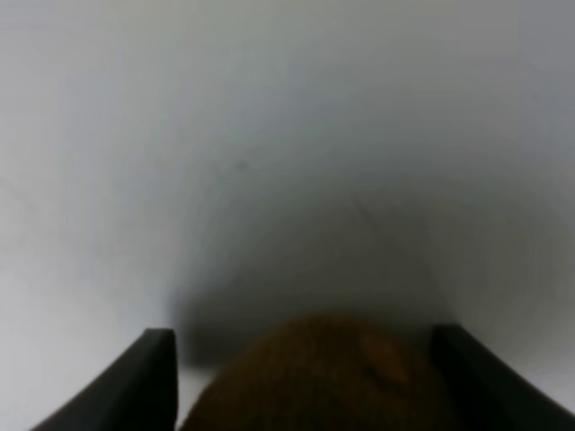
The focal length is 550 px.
What's the depth of the surface at (45, 135) in this frame (cm)? Digits only.
Answer: 11.6
how far away is the surface at (508, 417) from the camera in this shot
Report lengths in cm. Digits only.
Answer: 8.9
Tell me how far into the scene the kiwi near (323, 377) sits, measured from the camera. Report lengths in cm. Digits only.
Answer: 10.0
What's the camera depth reading for the surface at (260, 127) (cm)? Digits only.
Answer: 11.7
What's the camera depth reading for the surface at (225, 17) (cm)? Digits only.
Answer: 10.9
I'd like to know the distance between the kiwi near (323, 377) and the surface at (391, 195). Report lengths in cm. Digits only.
Answer: 4.3
What's the distance from my viewpoint to the surface at (447, 393) (cm)? Digits only.
Answer: 11.0
I'd like to know the distance between the surface at (225, 17) and the surface at (447, 393). Report lengths in cm. Digits only.
Answer: 8.7
